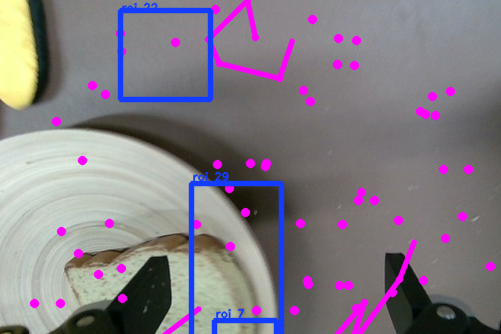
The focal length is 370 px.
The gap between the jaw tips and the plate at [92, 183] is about 19.4 centimetres.
